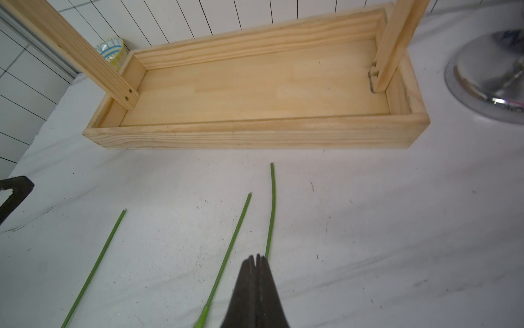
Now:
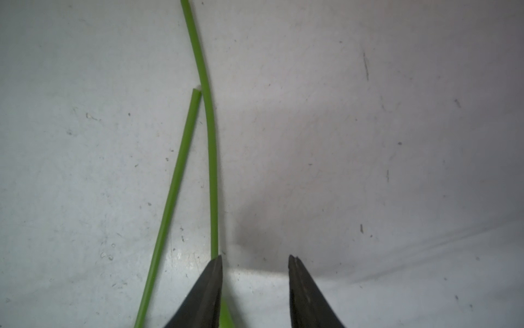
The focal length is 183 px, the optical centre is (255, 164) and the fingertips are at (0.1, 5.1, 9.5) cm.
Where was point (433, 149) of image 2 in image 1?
[344, 220]
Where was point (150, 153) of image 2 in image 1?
[227, 216]
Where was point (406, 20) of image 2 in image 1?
[326, 172]
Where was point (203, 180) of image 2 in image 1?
[247, 229]
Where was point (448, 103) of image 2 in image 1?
[347, 201]
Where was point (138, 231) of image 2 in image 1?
[215, 252]
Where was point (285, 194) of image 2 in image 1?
[281, 237]
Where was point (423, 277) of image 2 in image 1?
[351, 286]
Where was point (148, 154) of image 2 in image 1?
[226, 217]
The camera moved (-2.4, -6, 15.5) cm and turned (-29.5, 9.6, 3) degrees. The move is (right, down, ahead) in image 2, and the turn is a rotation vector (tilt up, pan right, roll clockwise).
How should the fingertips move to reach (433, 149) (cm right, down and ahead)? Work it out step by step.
Match in image 1: (344, 220)
Lens distortion: small
Without the rotation = (344, 220) rotated by (29.5, -9.6, -3) degrees = (307, 119)
Parallax in x = 307 - 433 = -126 px
Pixels from centre = 307 - 255 = 52 px
Depth = (focal length * move right - pixels from centre * move ahead) / parallax = (183 * (-2.4) - 52 * 15.5) / (-126) = (-439.2 - 806) / (-126) = -1245.2 / (-126) = 9.9 cm
Right of the camera = (x - centre x) * depth / focal length = (433 - 255) * 9.9 / 183 = 9.6 cm
Down from the camera = (y - centre y) * depth / focal length = (149 - 164) * 9.9 / 183 = -0.8 cm
Offset = (right, down, depth) - fingertips = (9.6, -0.8, 9.9) - (0.1, 5.1, 9.5) = (9.5, -5.9, 0.4) cm
Between the fingers? no
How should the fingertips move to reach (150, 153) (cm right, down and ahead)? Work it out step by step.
Match in image 1: (227, 216)
Lens distortion: small
Without the rotation = (227, 216) rotated by (29.5, -9.6, -3) degrees = (195, 122)
Parallax in x = 195 - 150 = 45 px
Pixels from centre = 195 - 255 = -60 px
Depth = (focal length * move right - pixels from centre * move ahead) / parallax = (183 * (-2.4) - (-60) * 15.5) / 45 = (-439.2 - (-930)) / 45 = 490.8 / 45 = 10.9 cm
Right of the camera = (x - centre x) * depth / focal length = (150 - 255) * 10.9 / 183 = -6.3 cm
Down from the camera = (y - centre y) * depth / focal length = (153 - 164) * 10.9 / 183 = -0.7 cm
Offset = (right, down, depth) - fingertips = (-6.3, -0.7, 10.9) - (0.1, 5.1, 9.5) = (-6.4, -5.8, 1.4) cm
Between the fingers? no
